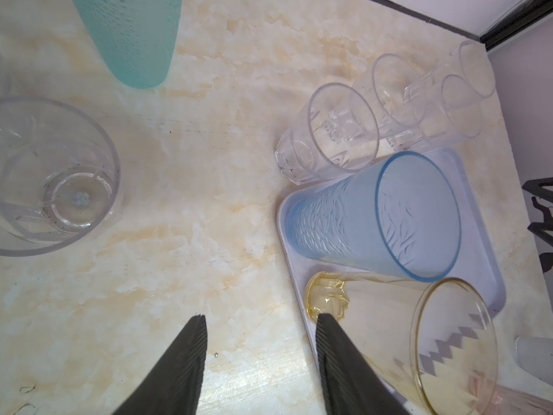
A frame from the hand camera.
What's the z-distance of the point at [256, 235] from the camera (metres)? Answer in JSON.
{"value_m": 0.262}
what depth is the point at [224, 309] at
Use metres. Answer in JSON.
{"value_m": 0.236}
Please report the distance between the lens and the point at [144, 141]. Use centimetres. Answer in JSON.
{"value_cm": 22.3}
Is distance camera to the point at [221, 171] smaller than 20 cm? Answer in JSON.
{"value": false}
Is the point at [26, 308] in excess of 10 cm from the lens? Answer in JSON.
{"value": true}
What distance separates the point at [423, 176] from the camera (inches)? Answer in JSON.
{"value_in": 7.4}
